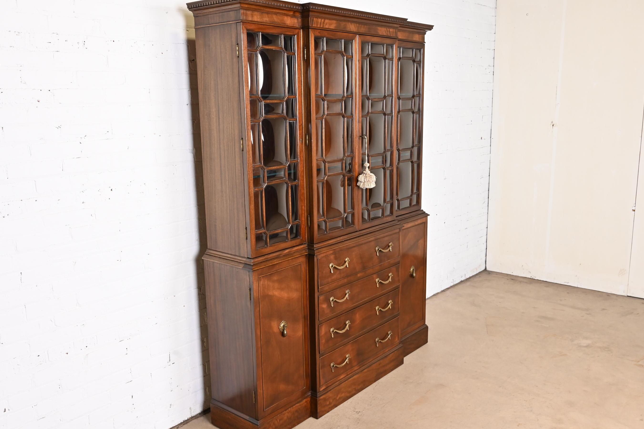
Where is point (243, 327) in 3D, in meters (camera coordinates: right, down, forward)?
(-0.38, 0.55, 2.69)

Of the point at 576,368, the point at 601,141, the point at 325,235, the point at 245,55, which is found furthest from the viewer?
the point at 601,141

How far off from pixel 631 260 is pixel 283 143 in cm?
357

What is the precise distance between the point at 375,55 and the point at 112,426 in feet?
7.72

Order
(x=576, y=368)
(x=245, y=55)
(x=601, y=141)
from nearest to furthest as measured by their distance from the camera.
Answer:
(x=245, y=55), (x=576, y=368), (x=601, y=141)

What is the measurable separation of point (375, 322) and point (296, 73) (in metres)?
1.57

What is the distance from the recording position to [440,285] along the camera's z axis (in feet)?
16.2

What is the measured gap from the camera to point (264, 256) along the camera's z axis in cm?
266

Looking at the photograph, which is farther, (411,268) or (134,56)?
(411,268)

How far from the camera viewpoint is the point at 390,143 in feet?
11.1

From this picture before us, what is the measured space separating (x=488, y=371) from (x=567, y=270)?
6.76 ft

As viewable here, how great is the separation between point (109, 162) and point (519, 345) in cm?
292

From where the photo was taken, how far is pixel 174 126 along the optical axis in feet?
9.07

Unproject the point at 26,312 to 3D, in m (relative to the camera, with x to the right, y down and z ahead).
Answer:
(-1.21, 0.40, 2.30)

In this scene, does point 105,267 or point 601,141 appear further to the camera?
point 601,141

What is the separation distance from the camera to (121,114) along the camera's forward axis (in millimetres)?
2556

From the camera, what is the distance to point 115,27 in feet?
8.17

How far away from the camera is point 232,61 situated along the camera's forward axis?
8.13ft

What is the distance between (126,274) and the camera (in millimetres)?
2647

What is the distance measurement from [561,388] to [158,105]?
9.05ft

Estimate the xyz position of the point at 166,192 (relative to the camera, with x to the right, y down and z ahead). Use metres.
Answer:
(-0.77, -0.11, 2.77)

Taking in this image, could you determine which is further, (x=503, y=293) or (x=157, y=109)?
(x=503, y=293)

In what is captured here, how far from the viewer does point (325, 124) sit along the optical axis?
114 inches
